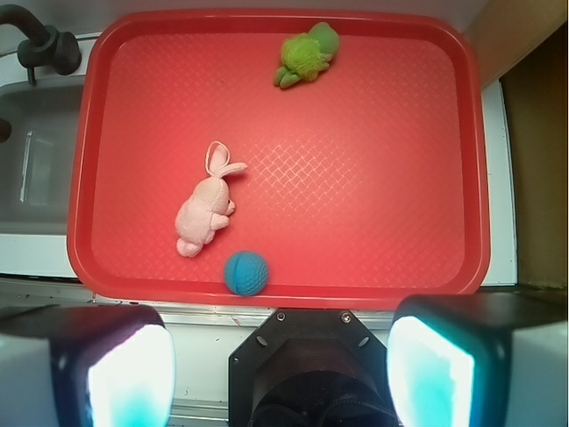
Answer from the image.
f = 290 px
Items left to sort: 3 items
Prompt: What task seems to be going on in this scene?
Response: A robot gripper seems to be getting ready to pick up or move toys on a tray.

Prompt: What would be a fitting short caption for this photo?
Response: Small toys on a red tray

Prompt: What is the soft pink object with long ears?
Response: A plush bunny

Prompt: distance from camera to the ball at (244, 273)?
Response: 27.4 centimeters.

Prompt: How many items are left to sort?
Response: 3 items

